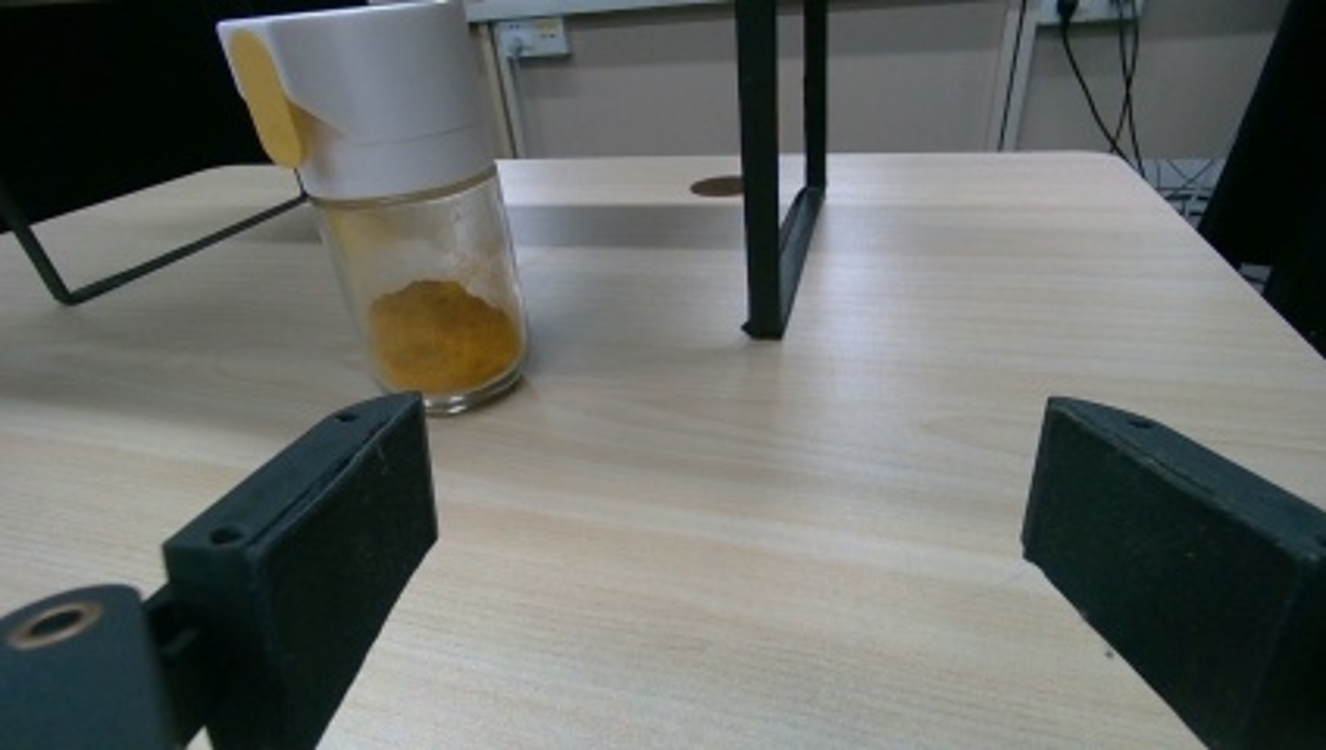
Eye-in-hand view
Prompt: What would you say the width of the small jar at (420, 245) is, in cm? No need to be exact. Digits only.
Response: 7

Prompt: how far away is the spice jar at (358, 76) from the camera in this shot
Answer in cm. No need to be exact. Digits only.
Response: 23

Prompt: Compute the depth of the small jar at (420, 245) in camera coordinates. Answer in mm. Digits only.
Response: 264

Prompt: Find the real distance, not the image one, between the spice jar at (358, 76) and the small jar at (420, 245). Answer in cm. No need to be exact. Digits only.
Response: 6

